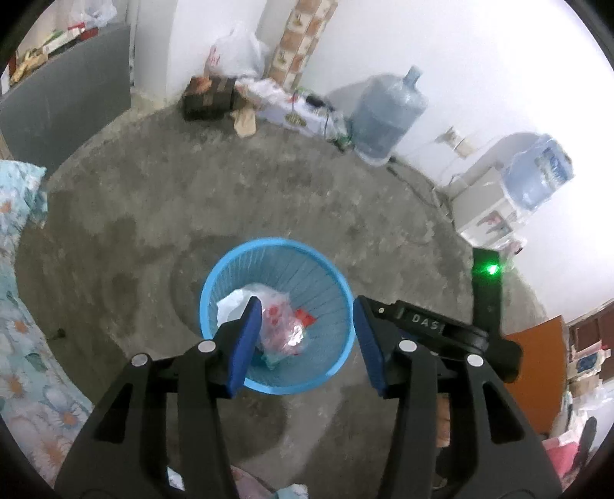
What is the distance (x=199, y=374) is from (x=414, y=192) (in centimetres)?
116.4

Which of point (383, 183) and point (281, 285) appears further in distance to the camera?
point (383, 183)

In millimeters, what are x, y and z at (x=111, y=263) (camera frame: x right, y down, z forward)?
(-482, 45, 428)

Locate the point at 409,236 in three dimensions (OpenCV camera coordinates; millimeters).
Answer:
(396, -34, 871)

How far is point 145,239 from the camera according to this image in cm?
49.4

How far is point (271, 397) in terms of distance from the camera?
17.72 inches

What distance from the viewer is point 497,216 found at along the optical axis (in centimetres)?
88.3

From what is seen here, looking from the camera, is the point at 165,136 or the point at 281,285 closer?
the point at 281,285

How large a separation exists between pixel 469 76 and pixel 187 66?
1.214 m

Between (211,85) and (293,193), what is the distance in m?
0.543

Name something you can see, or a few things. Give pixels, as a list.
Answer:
- blue mesh basket (329, 368)

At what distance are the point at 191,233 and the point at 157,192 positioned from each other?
0.177 meters

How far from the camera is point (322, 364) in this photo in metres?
0.357

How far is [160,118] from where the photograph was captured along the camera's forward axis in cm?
68.6

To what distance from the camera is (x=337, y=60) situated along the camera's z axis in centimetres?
85.2

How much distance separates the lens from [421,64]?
0.723 m

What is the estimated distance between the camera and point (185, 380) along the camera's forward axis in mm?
61

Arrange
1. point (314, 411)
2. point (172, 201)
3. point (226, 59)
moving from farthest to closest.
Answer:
point (226, 59) > point (172, 201) > point (314, 411)
